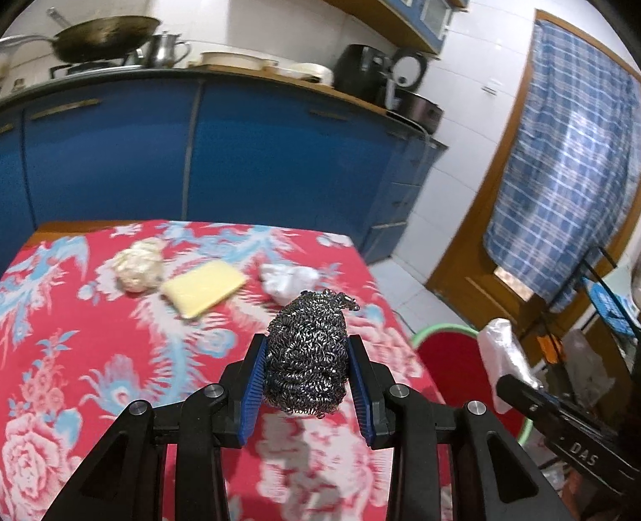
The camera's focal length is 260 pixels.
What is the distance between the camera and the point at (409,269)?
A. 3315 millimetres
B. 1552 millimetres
B
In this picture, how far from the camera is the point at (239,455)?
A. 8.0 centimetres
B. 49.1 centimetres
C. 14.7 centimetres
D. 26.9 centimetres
C
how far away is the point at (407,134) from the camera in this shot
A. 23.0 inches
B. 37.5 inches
B
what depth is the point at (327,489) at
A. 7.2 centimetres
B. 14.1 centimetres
B
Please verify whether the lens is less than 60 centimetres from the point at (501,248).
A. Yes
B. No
B
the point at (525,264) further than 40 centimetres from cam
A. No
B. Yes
B
